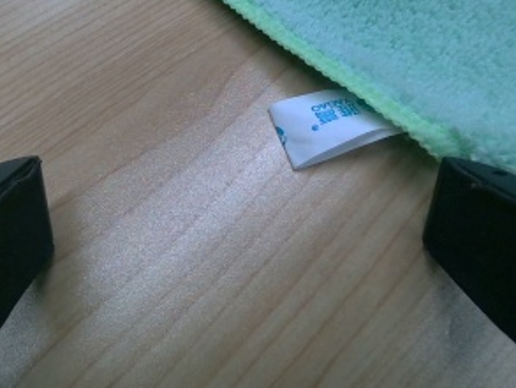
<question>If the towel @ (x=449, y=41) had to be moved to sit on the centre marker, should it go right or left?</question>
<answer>left</answer>
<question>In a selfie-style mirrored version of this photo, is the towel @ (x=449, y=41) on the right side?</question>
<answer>no</answer>
